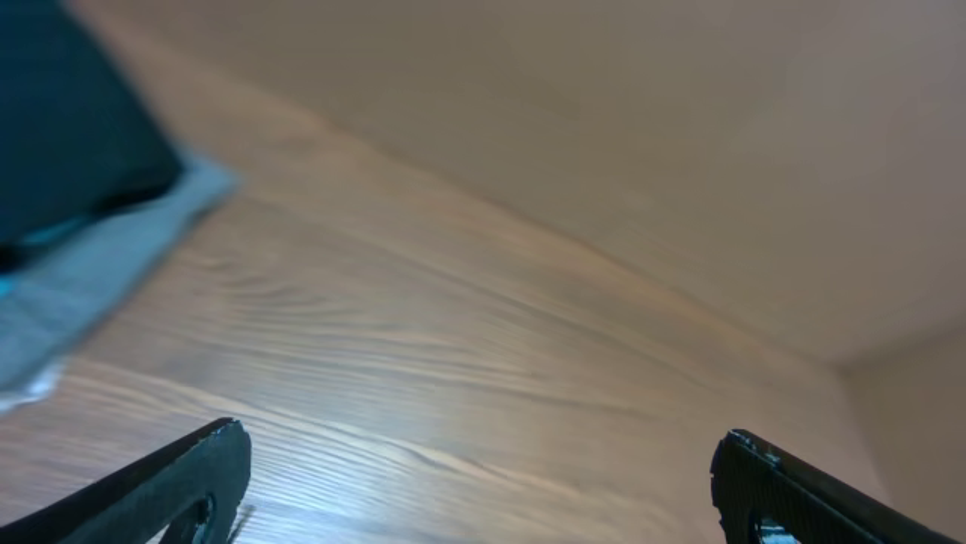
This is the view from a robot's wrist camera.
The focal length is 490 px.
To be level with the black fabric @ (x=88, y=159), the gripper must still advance 0.236 m.
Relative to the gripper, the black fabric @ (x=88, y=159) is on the left.
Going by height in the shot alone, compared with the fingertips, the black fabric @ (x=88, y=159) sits higher.
